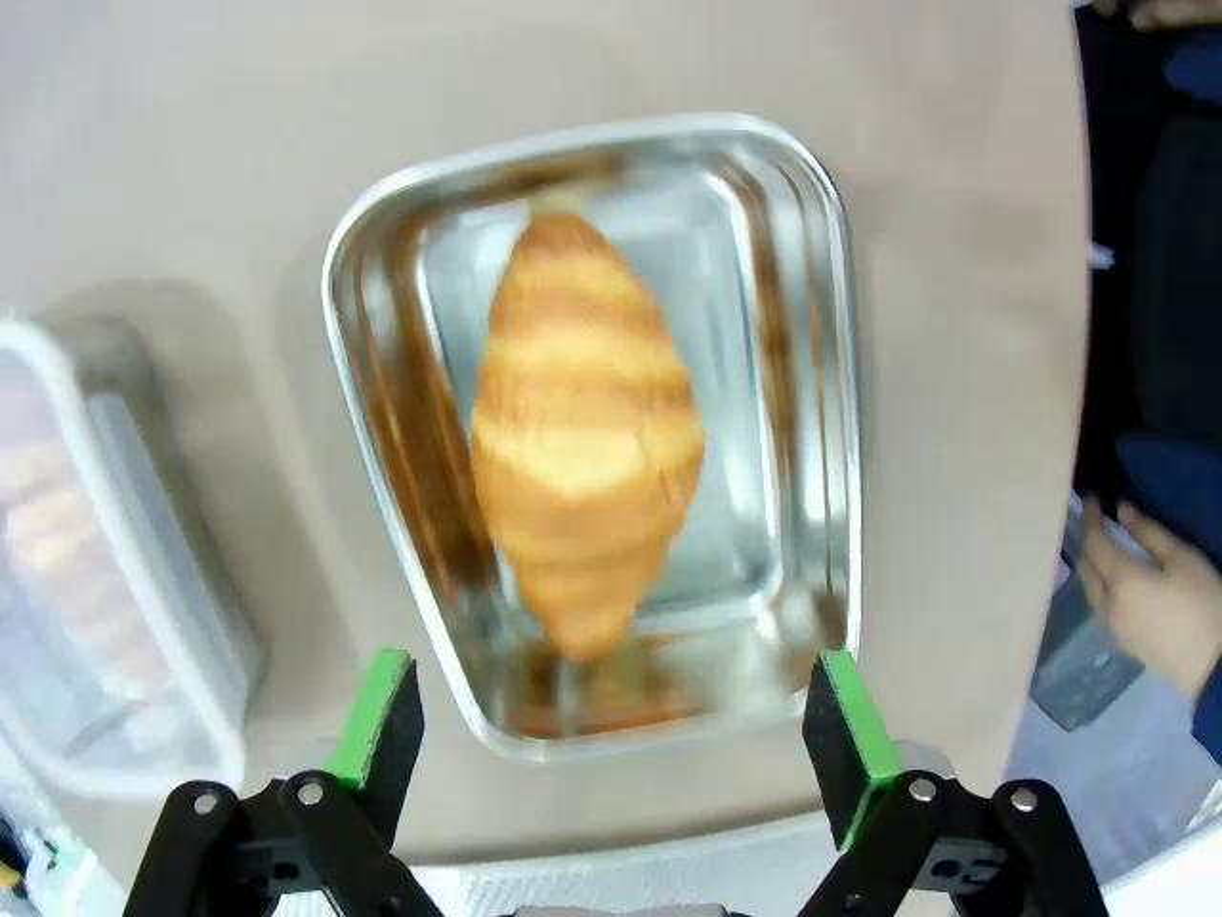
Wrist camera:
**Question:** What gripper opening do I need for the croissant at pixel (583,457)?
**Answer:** 6.6 cm

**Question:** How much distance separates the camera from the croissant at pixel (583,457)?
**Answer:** 18.0 cm

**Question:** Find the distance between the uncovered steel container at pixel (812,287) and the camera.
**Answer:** 17.8 cm

